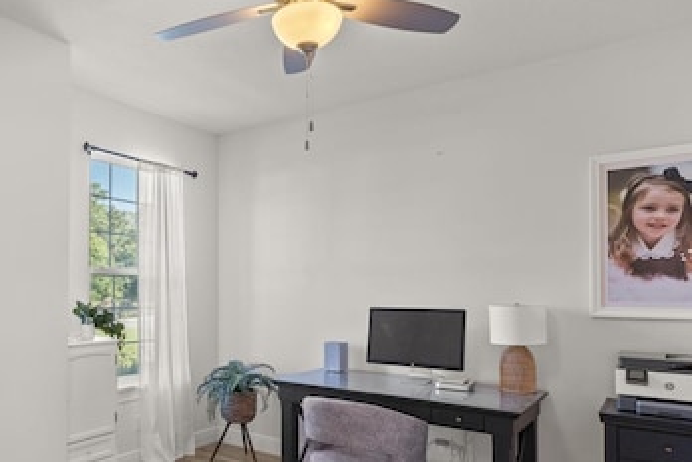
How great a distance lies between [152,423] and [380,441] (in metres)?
2.02

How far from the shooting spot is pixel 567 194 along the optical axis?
11.9 feet

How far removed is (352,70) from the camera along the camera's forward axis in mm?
3740

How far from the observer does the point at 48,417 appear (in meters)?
2.76

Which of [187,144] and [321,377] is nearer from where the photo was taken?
[321,377]

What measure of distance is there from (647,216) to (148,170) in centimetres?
321

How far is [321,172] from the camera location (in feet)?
14.7

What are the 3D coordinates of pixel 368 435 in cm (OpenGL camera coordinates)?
(10, -100, -277)

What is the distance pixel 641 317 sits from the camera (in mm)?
3354

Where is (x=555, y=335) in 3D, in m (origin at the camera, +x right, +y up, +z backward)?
(1.18, -0.62, -3.54)

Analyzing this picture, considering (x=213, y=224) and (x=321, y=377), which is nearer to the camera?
(x=321, y=377)

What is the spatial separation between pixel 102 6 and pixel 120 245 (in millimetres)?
1858

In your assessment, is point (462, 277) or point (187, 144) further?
point (187, 144)

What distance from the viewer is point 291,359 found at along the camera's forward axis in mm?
4452

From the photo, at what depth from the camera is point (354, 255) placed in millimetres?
4263

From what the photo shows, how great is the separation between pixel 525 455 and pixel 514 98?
2.13 m

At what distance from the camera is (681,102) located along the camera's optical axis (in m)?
3.42

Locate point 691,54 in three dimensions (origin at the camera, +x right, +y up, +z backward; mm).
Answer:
(1721, 883, -3417)

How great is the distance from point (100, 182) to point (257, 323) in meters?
1.70

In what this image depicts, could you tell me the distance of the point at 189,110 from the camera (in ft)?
14.0

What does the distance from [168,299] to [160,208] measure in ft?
2.33
